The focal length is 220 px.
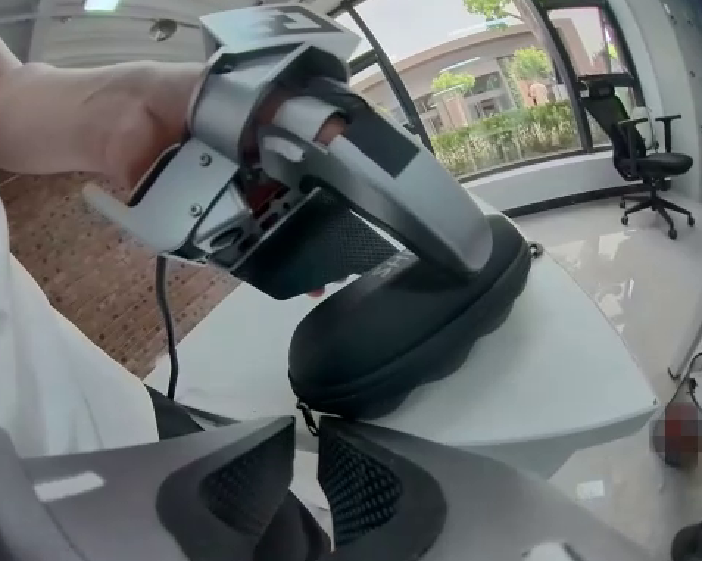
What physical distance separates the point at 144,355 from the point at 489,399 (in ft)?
6.320

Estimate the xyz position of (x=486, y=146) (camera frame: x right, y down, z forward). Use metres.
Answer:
(1.498, -1.453, 2.169)

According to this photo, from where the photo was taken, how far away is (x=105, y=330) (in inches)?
36.09

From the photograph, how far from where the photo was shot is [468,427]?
95mm

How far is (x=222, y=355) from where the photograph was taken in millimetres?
262

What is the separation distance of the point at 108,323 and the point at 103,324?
1.39 inches

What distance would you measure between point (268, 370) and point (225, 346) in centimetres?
13.0

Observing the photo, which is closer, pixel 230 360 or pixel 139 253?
pixel 230 360

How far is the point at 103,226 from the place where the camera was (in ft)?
3.543

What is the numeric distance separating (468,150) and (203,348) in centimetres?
293.8

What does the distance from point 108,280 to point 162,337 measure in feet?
2.015

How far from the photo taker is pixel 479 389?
0.111 metres

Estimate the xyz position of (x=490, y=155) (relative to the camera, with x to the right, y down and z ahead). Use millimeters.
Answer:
(1546, -1364, 2189)

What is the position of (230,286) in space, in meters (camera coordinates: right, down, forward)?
(-1.250, 0.040, 2.106)

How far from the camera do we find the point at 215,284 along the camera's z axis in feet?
6.425

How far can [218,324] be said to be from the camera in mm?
375

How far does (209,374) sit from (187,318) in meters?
1.834

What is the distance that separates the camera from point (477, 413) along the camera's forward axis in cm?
10.0

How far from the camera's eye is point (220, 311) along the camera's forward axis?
442 millimetres
